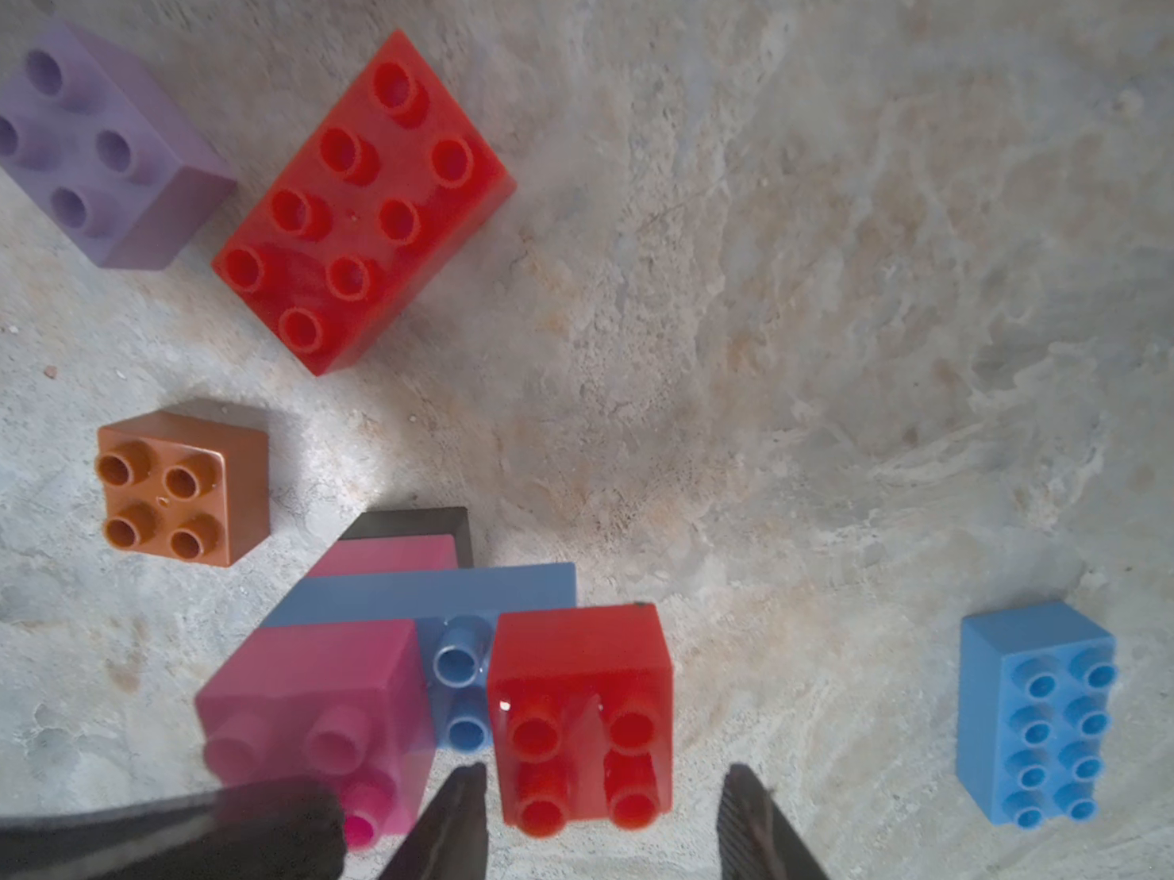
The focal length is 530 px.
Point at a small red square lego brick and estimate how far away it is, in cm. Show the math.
Pixel: (582, 670)
Edge pixels: (493, 728), (671, 713)
Size in the image = √((671 − 493)² + (728 − 713)²) = 179 px
Actual size ≈ 2.8 cm
Depth = focal length × actual size / size in the image = 530 × 2.8 / 179 = 8.3 cm
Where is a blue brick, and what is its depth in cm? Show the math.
Pixel: (1037, 657)
Edge pixels: (1032, 828), (1040, 604)
Size in the image = √((1040 − 1032)² + (828 − 604)²) = 224 px
Actual size ≈ 6.8 cm
Depth = focal length × actual size / size in the image = 530 × 6.8 / 224 = 16.1 cm
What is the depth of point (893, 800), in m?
0.197
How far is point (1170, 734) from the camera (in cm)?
18.8
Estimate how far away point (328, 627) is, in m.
0.103
